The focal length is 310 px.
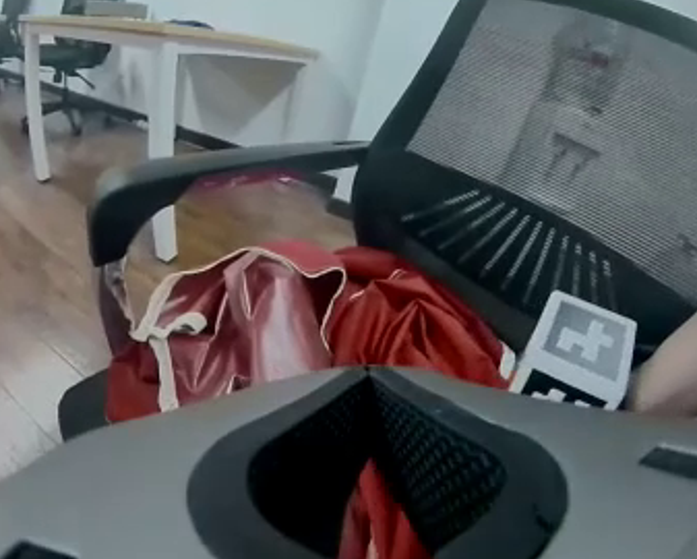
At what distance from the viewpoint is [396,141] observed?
1.347 ft

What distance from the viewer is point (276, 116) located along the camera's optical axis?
165.0 cm

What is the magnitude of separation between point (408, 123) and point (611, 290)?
0.34 metres

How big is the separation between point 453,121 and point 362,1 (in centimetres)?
139.0

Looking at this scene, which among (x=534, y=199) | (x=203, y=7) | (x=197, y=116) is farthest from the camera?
(x=197, y=116)

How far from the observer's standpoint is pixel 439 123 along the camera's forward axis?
0.38 m

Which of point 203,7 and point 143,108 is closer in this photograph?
point 203,7

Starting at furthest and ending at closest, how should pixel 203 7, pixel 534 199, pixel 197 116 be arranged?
pixel 197 116 > pixel 203 7 > pixel 534 199

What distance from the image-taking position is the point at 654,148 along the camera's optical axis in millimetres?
234

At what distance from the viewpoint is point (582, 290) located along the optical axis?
0.30m

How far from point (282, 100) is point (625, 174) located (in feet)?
5.76

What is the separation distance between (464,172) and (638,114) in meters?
0.23

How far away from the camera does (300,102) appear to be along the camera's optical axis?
5.116 ft

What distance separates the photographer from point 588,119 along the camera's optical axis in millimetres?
274

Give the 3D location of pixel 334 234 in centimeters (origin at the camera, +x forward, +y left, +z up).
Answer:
(155.6, 7.4, 22.0)

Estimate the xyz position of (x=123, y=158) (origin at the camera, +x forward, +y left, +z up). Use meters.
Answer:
(1.559, 1.362, 0.645)

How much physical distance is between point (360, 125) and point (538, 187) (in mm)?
1204

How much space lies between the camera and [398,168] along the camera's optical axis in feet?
1.33

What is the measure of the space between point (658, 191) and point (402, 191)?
1.040ft

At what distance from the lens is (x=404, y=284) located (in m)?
0.37

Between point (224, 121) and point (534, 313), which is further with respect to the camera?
point (224, 121)

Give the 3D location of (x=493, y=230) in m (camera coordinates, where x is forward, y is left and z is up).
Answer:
(0.355, -0.177, 0.055)

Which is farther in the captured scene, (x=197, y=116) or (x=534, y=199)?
(x=197, y=116)
